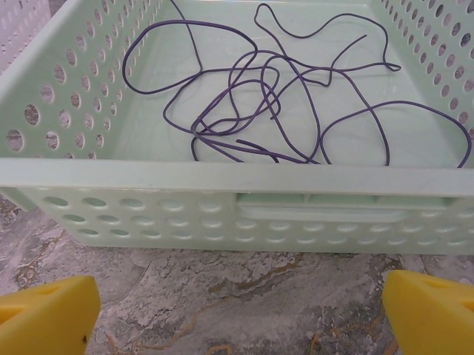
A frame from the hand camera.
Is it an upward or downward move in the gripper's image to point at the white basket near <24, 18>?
Up

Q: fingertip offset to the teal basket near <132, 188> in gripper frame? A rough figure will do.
Left: 32 mm; up: 33 mm; forward: 5 mm

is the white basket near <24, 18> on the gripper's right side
Nope

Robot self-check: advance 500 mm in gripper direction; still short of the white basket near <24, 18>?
Nope

